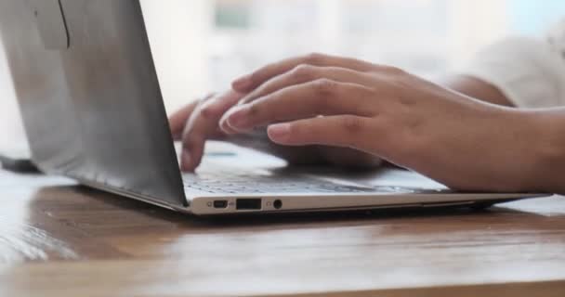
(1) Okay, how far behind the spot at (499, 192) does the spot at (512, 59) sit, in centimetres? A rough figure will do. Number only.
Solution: 34
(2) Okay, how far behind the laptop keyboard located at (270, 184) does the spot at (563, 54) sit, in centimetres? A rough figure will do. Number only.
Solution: 35
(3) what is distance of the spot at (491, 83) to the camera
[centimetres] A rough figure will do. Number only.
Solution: 99
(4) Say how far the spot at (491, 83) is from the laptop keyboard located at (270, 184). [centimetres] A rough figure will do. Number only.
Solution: 34
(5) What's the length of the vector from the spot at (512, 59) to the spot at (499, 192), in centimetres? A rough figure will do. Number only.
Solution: 37
